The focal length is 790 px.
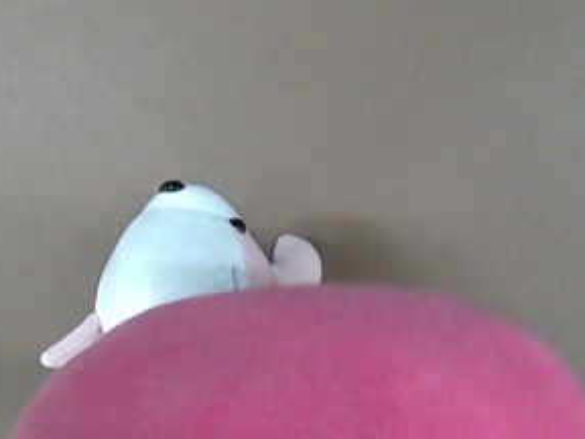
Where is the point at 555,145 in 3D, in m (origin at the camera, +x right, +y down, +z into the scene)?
(0.163, -0.045, 0.515)

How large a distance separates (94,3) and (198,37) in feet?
0.298

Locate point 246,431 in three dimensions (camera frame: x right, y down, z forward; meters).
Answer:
(-0.010, 0.046, 0.166)

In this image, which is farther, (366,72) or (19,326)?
(19,326)

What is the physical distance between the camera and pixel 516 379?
0.186 m

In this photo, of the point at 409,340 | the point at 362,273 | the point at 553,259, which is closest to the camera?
the point at 409,340

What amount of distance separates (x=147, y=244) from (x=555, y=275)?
10.41 inches

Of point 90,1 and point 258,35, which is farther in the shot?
point 90,1

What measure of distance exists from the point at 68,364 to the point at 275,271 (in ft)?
1.066

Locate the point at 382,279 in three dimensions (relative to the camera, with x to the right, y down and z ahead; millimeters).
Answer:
(61, 42, 550)

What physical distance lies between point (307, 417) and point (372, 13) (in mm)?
419

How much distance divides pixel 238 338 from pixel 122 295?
9.54 inches

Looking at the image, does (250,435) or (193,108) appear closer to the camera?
(250,435)

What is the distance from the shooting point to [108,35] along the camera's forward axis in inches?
23.65

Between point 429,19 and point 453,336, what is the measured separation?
379 millimetres

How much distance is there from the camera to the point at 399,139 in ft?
1.782

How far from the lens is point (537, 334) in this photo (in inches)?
20.63

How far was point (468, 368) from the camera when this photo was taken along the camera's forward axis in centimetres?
18.4

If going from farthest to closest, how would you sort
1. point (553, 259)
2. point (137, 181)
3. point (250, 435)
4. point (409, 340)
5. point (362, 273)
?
point (137, 181)
point (362, 273)
point (553, 259)
point (409, 340)
point (250, 435)

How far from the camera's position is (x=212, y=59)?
578mm

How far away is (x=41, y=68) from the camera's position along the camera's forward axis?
0.619 metres

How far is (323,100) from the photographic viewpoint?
0.557m

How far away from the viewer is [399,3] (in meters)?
0.539
